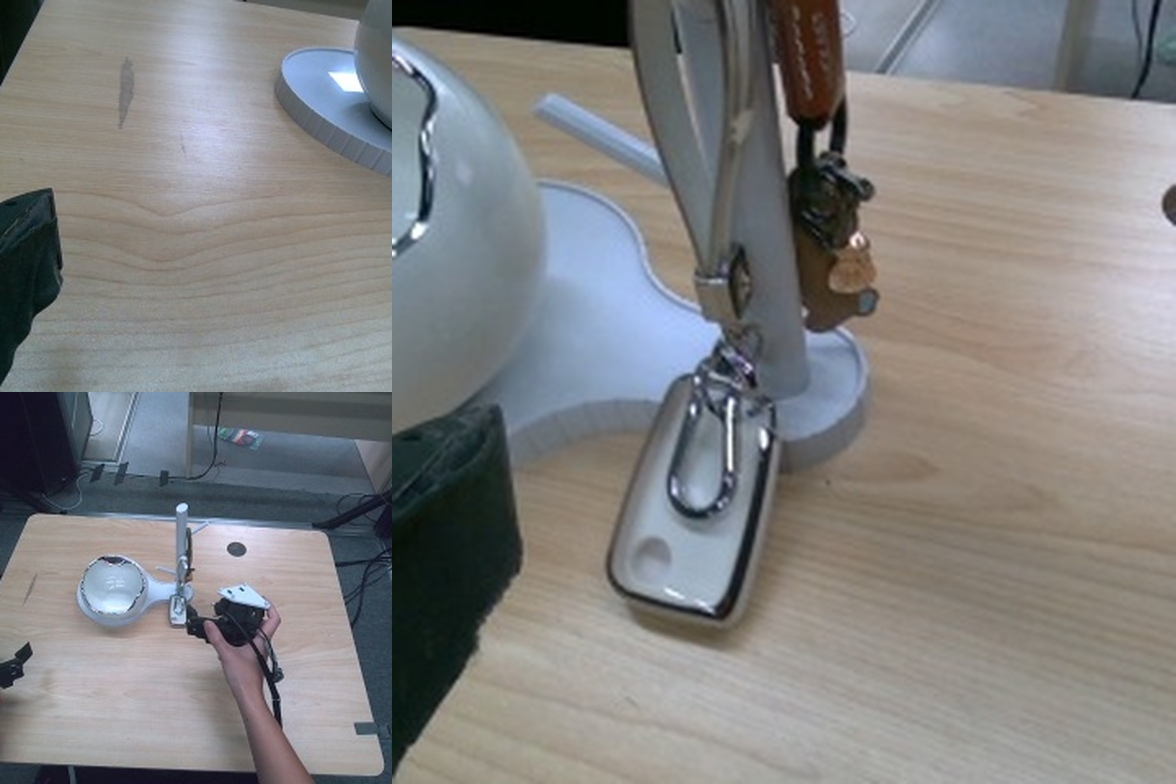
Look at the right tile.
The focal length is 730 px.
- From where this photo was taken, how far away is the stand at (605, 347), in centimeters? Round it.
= 26
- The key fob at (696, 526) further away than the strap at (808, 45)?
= Yes
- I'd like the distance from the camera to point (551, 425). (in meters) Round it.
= 0.24
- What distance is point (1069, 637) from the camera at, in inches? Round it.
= 7
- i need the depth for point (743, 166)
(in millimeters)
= 172
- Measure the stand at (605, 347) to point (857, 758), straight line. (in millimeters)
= 156
